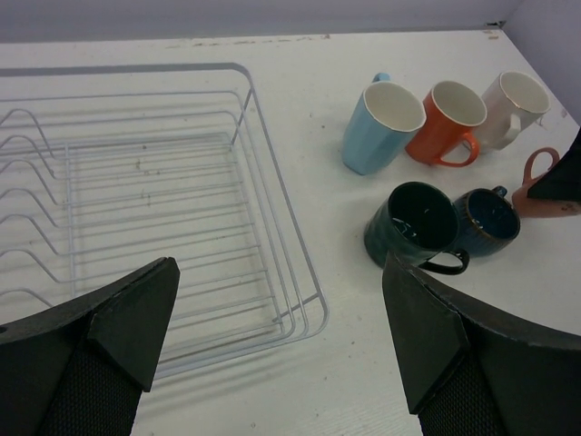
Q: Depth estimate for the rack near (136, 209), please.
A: Estimated at 0.413 m.
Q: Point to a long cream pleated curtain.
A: This photo doesn't show any long cream pleated curtain.
